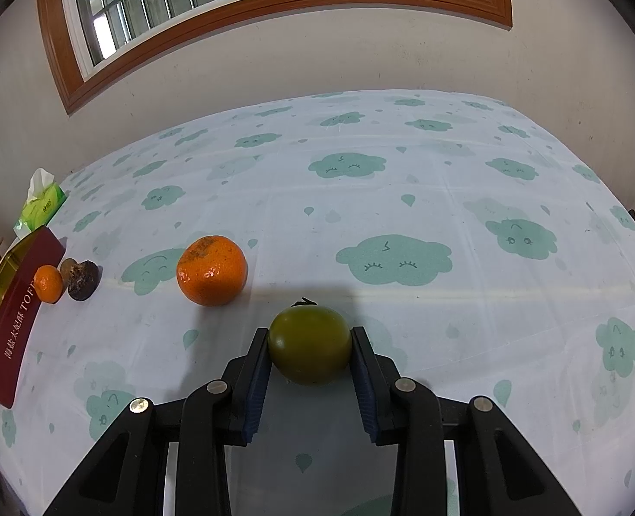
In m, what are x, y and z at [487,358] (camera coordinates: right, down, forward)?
(0.086, 0.049, 0.106)

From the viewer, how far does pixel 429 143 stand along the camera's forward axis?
0.262 meters

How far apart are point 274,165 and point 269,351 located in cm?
20.6

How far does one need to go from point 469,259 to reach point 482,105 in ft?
1.425

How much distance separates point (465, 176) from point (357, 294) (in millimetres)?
164

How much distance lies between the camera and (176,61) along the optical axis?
53.4 centimetres

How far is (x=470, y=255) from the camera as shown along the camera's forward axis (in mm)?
152

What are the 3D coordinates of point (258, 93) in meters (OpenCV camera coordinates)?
(-0.159, -0.457, 0.624)

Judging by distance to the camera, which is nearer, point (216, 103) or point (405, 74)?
point (405, 74)

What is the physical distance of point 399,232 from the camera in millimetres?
172

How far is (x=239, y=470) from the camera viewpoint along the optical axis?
87 millimetres

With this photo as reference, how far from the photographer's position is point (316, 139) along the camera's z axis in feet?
0.962

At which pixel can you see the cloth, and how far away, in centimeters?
(398, 182), 21.2 centimeters

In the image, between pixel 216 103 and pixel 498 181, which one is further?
pixel 216 103

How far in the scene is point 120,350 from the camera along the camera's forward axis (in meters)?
0.134

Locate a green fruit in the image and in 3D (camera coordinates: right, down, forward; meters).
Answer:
(309, 344), at (-0.003, 0.033, 0.097)

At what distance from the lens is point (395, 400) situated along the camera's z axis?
2.77 inches

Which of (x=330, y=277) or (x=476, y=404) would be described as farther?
(x=330, y=277)

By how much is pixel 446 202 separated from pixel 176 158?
35.9cm
